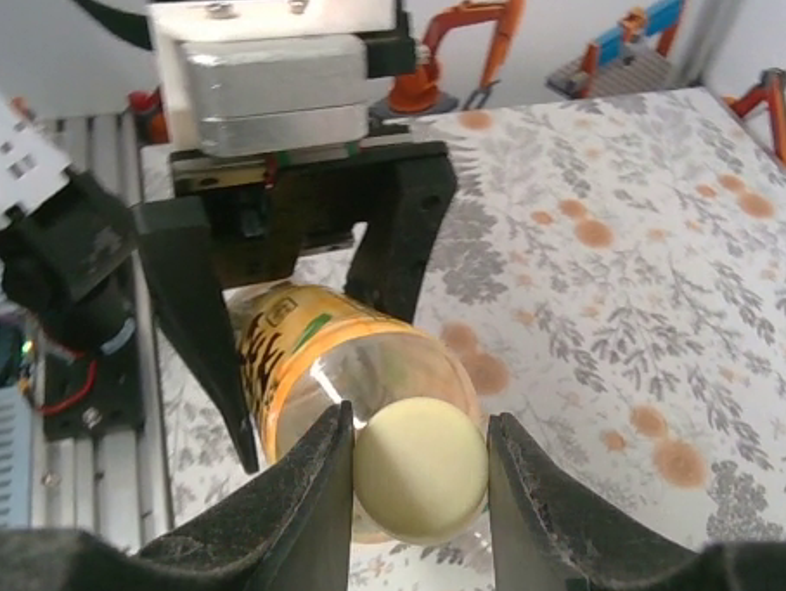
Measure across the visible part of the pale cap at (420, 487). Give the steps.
True span ≈ 3.0 cm
Opposite edges: (420, 397), (420, 543)
Span in pixels = 543 − 397 = 146 px
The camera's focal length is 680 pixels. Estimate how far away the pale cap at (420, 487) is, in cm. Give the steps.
Depth = focal length × true span ÷ span in pixels = 680 × 3.0 ÷ 146 = 14.0 cm
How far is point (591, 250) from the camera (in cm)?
68.3
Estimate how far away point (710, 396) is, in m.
0.582
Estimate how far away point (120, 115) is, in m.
0.753
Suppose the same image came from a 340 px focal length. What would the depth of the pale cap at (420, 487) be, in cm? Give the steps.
Depth = focal length × true span ÷ span in pixels = 340 × 3.0 ÷ 146 = 7.0 cm
